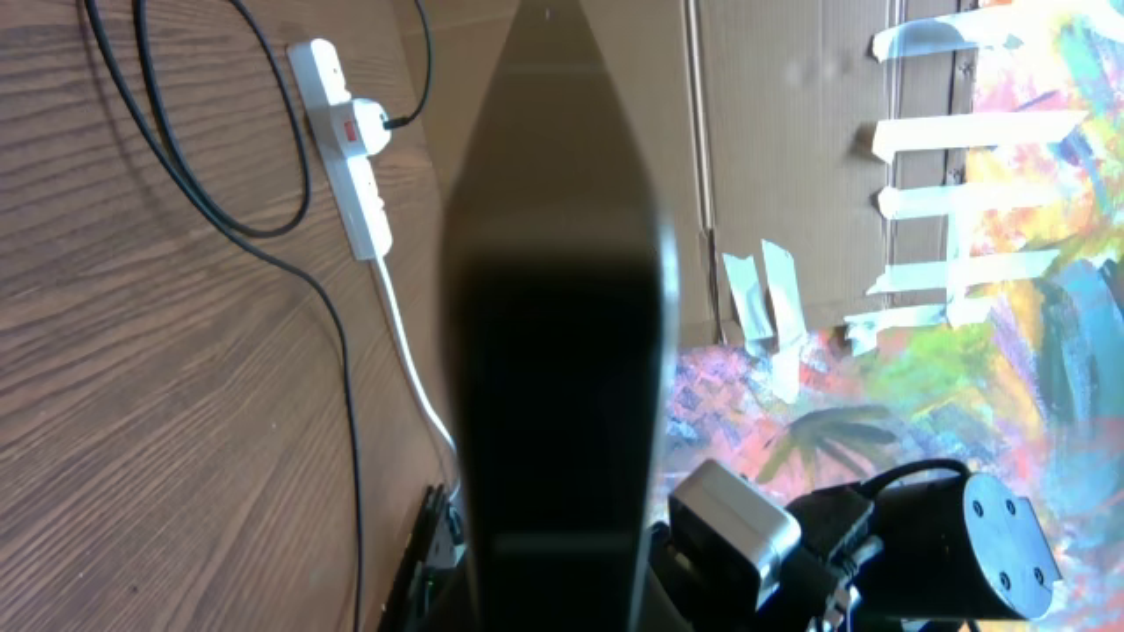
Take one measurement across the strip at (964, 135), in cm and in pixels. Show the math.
Real size ≈ 33.5 cm
Endpoints: (873, 142), (1074, 127)
Apparent size = sqrt((1074 - 873)^2 + (142 - 127)^2) = 202 px
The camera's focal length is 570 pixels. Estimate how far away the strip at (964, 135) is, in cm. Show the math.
Distance = focal length * real size / apparent size = 570 * 33.5 / 202 = 94.5 cm
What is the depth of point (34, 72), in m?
0.262
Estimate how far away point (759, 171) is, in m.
0.940
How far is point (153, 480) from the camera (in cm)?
29.1
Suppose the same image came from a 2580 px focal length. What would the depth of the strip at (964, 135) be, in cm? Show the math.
Distance = focal length * real size / apparent size = 2580 * 33.5 / 202 = 427.9 cm
